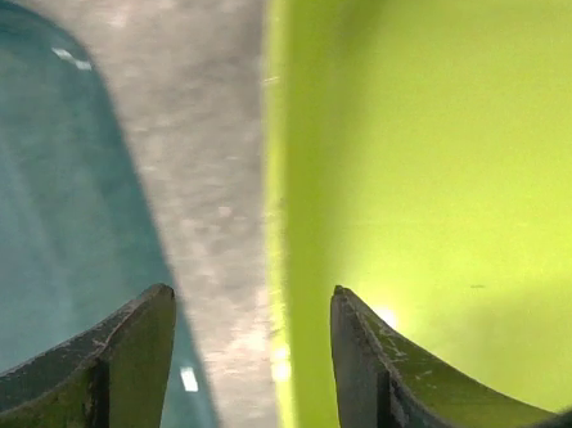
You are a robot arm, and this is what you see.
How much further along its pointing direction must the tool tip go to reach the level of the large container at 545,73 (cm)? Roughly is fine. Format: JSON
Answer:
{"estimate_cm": 18}
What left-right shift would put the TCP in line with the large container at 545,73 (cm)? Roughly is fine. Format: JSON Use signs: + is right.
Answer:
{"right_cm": 16}
